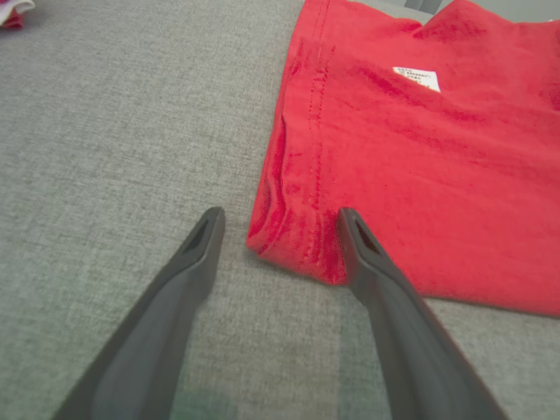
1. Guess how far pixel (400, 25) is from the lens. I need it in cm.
Maybe 19.0 cm.
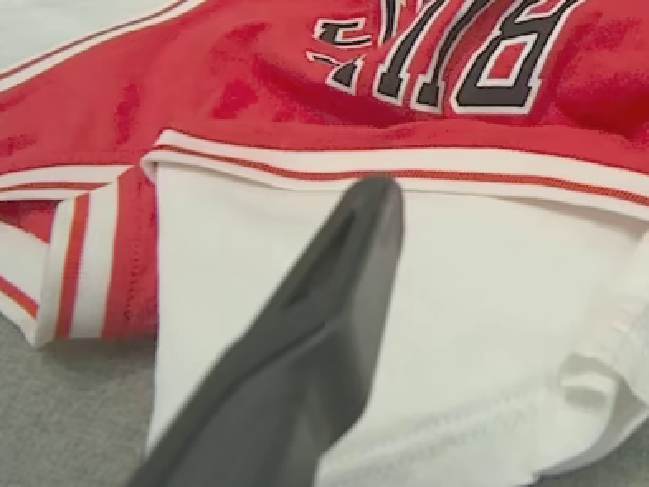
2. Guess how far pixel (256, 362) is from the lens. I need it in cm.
Maybe 8.5 cm.
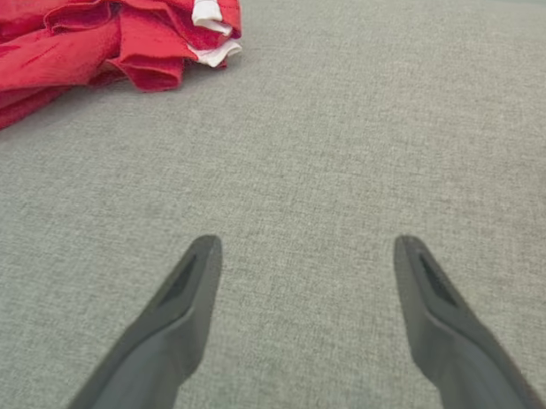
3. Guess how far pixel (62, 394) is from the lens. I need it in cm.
Maybe 14.9 cm.
